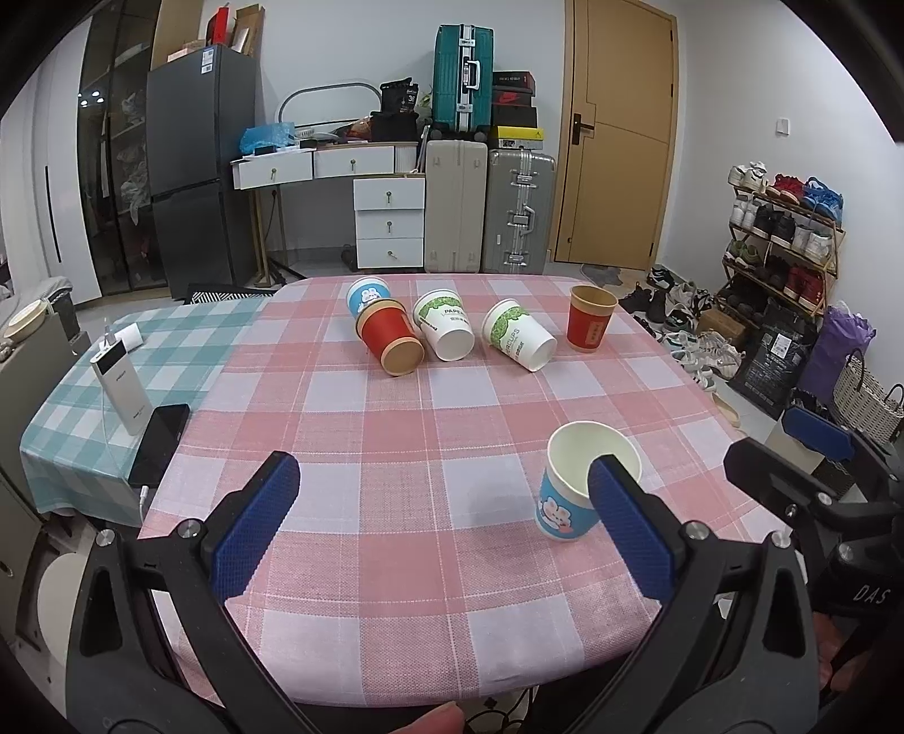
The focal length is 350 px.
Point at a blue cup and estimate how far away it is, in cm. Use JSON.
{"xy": [368, 295], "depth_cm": 48.7}
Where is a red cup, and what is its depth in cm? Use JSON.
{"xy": [390, 342], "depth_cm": 40.7}
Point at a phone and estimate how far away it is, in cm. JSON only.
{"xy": [159, 442], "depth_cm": 38.9}
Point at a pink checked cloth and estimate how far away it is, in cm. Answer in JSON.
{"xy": [396, 429], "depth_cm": 35.6}
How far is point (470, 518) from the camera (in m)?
0.272
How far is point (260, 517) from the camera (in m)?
0.077
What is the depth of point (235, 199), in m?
1.530
